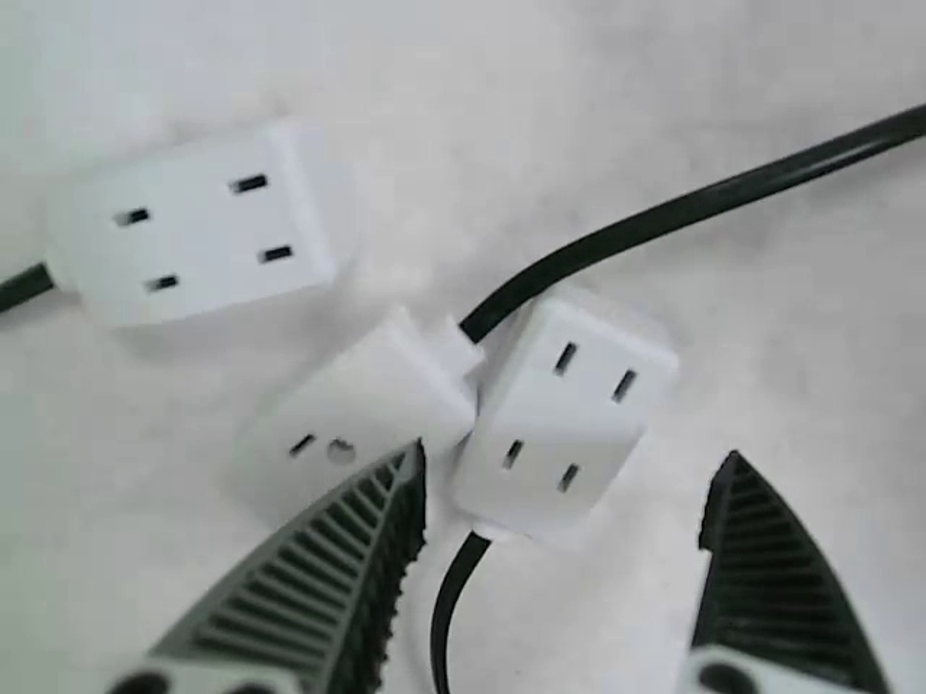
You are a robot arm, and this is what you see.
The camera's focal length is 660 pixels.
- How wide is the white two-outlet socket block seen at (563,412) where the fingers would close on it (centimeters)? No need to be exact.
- Looks like 3 centimeters.
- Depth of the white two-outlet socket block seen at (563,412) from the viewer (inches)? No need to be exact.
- Around 5 inches.
